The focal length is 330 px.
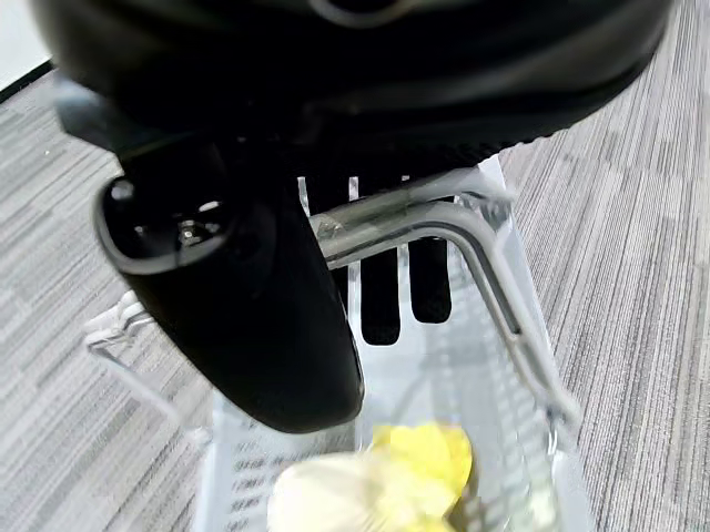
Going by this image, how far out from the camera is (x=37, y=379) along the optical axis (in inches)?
29.41

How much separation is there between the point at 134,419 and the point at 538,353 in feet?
2.531

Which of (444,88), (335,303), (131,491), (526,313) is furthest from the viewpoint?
(131,491)

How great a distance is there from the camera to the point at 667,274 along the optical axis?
65.0 cm

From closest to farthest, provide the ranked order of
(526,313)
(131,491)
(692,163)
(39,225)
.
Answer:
(526,313), (131,491), (692,163), (39,225)

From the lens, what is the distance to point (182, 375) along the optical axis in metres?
0.691

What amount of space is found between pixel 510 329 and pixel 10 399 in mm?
1057

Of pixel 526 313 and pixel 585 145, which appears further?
pixel 585 145

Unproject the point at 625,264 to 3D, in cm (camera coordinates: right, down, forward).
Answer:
(55.1, -2.6, 67.7)

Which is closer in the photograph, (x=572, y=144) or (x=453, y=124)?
(x=453, y=124)

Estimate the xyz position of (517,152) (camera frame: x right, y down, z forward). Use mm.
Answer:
(448, -342, 914)

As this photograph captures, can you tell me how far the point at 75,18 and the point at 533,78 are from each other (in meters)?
0.070

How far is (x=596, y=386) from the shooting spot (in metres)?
0.558

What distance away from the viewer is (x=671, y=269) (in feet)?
2.140

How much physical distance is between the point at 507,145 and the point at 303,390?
2.72 inches

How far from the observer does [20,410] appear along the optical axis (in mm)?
707

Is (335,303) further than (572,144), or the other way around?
(572,144)

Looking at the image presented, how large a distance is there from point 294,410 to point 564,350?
0.661 m

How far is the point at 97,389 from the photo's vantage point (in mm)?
705

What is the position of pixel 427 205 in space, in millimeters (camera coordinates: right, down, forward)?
(19, -19, 87)

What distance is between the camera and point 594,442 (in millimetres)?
513

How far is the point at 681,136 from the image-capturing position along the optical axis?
0.849m

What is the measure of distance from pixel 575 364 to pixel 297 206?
26.56 inches
